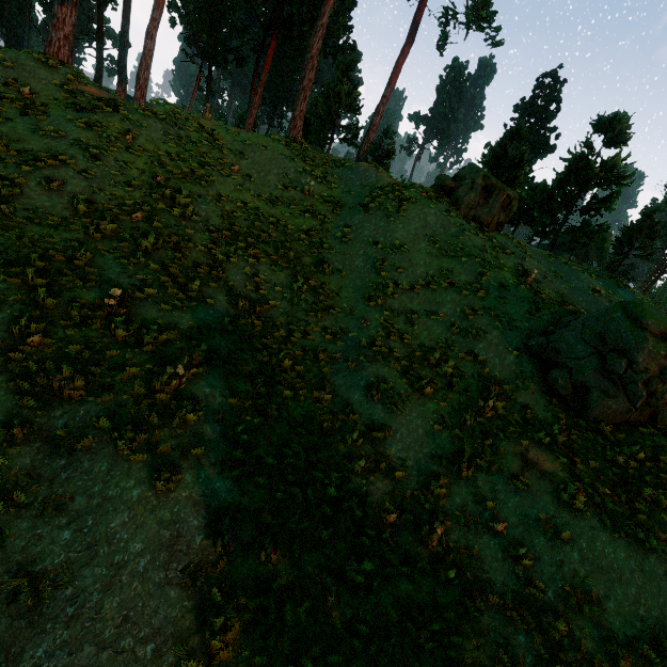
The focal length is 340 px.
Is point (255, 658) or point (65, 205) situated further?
point (65, 205)

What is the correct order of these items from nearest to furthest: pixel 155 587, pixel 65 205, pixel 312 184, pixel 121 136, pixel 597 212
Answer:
1. pixel 155 587
2. pixel 65 205
3. pixel 121 136
4. pixel 312 184
5. pixel 597 212

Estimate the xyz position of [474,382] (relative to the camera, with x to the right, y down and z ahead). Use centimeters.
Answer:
(482, 168, 1159)

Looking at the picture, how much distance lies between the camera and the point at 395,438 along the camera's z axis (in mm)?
9619

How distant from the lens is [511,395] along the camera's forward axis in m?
11.4

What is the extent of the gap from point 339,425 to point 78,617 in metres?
6.10

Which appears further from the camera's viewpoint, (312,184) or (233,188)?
(312,184)

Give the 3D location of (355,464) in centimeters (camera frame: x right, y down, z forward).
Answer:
(57, 326, 846)

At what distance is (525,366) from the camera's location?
1224 cm

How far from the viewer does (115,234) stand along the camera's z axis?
36.0 ft

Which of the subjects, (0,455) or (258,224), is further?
(258,224)

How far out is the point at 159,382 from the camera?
7.49 meters

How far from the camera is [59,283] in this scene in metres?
8.67

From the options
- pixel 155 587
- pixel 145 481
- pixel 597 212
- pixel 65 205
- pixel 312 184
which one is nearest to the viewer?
pixel 155 587

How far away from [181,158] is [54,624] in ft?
49.1

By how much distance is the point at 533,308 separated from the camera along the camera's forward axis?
13660 millimetres

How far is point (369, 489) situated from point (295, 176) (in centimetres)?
1449

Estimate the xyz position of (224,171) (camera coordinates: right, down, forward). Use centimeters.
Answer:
(-475, -711, 1505)

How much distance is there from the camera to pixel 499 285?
14.3 metres

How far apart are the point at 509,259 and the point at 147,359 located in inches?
611

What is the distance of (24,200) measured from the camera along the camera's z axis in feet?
33.6

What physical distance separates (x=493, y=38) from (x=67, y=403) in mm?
57656

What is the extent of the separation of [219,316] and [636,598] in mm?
12638
